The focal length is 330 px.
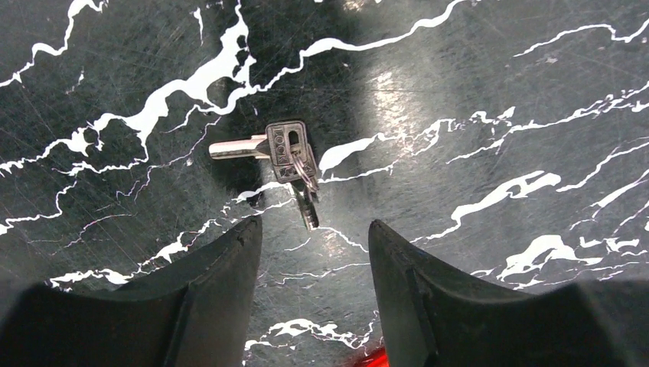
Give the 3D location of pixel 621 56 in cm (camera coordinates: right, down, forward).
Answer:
(11.6, -5.0, 12.5)

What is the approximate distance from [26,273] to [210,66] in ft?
0.509

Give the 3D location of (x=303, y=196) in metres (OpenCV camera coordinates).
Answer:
(-0.007, 0.005, 0.149)

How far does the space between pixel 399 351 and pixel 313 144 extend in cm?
8.4

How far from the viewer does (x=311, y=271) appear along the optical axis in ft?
0.597

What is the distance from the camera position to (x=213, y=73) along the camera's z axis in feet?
0.400

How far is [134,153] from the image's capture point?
0.138 m

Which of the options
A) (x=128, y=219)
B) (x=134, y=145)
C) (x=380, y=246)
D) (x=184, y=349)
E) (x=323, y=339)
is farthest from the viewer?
(x=323, y=339)

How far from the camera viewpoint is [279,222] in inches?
6.38

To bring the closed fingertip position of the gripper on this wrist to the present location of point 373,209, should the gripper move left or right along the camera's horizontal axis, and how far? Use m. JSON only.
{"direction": "right", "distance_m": 0.029}

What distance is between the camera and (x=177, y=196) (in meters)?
0.151

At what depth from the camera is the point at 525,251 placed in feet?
0.595

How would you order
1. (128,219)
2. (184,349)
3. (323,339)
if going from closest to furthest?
(184,349) < (128,219) < (323,339)

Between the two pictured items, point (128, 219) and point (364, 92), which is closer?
point (364, 92)

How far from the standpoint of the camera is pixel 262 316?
0.202 meters

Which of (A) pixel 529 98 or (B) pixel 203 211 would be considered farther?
(B) pixel 203 211

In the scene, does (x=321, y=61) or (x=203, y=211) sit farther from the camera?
(x=203, y=211)

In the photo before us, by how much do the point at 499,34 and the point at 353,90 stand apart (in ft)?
0.183

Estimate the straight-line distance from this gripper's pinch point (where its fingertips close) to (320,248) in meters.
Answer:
0.027

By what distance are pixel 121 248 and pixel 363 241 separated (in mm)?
123

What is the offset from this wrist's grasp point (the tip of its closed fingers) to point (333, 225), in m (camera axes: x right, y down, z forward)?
(0.010, 0.002, 0.015)

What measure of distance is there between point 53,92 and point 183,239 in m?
0.082

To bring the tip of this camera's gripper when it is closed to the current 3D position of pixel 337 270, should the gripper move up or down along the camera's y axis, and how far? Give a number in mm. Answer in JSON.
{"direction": "down", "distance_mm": 28}

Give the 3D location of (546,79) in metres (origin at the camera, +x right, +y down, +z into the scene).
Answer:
(0.090, -0.042, 0.129)

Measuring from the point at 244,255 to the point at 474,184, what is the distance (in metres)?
0.110

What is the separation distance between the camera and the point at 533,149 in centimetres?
14.6

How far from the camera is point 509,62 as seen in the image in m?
0.125
